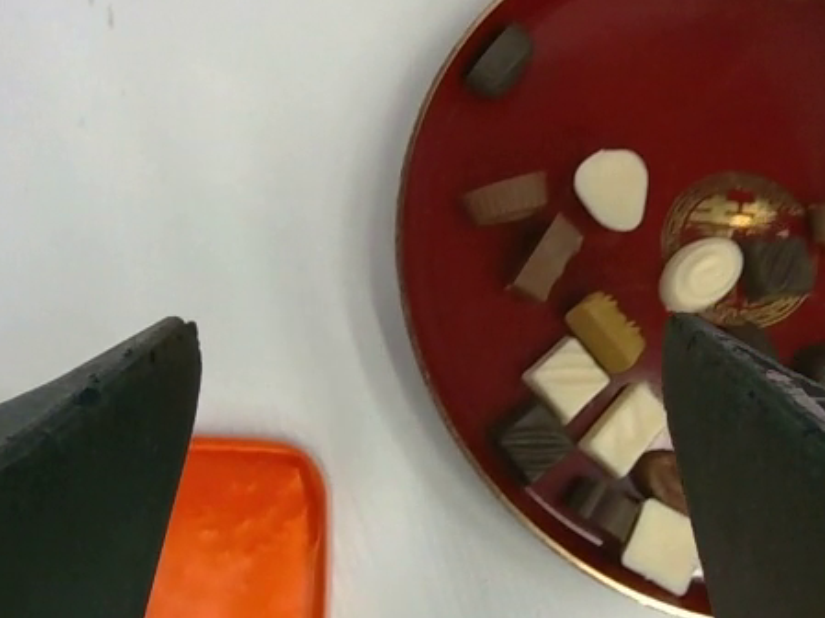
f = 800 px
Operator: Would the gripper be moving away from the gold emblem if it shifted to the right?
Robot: nope
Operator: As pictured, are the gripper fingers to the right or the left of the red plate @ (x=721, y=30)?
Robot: left
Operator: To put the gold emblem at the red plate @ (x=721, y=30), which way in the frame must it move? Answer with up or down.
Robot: up
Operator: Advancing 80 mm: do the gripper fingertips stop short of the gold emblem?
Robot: yep
